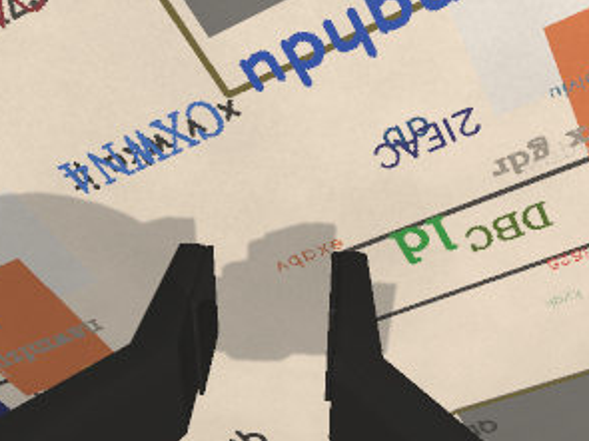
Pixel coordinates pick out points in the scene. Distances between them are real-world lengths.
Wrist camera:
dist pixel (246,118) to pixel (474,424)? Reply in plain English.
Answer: Pixel (246,118) and pixel (474,424) sit about 9.8 cm from each other.
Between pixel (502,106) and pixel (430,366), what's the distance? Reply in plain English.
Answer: Measured point to point, pixel (502,106) and pixel (430,366) are 6.7 cm apart.
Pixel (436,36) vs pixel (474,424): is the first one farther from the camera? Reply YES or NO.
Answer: NO.
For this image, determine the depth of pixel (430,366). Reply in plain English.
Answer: Pixel (430,366) is at a depth of 14.8 cm.
